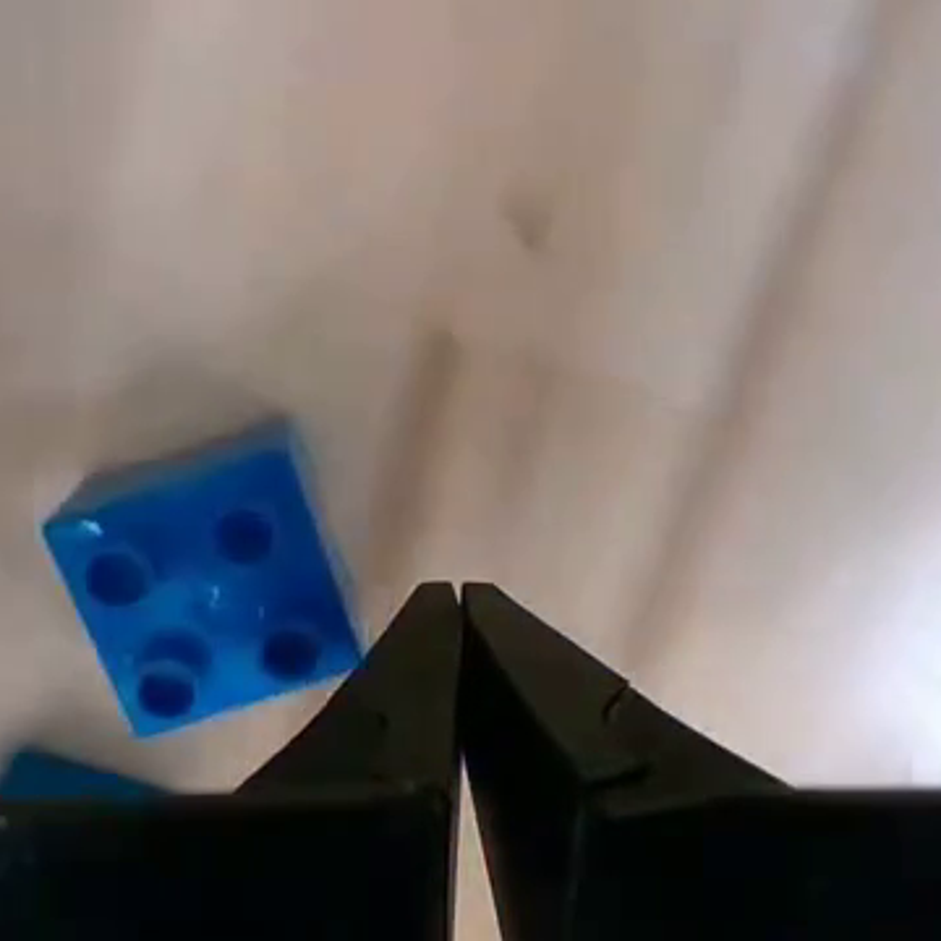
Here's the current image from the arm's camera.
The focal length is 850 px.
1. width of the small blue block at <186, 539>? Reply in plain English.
I'd put it at 1.2 in.
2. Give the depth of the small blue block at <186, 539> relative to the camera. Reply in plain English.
It's 4.2 in away.
